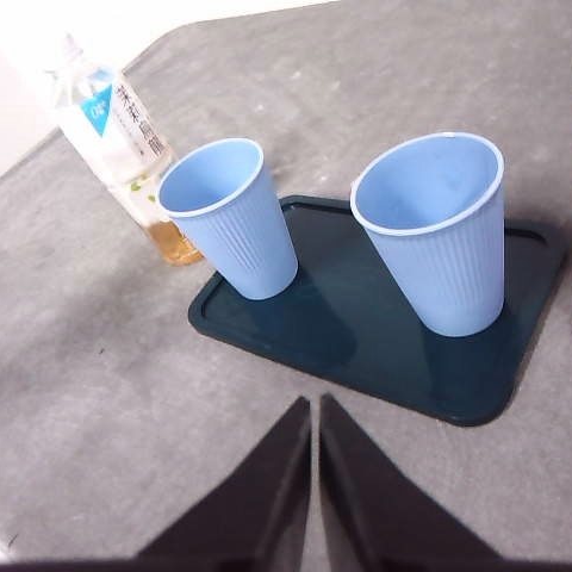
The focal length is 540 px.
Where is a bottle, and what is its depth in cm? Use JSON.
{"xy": [100, 113], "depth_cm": 40.0}
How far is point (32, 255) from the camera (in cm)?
61.5
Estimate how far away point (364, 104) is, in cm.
57.8
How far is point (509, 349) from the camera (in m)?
0.322
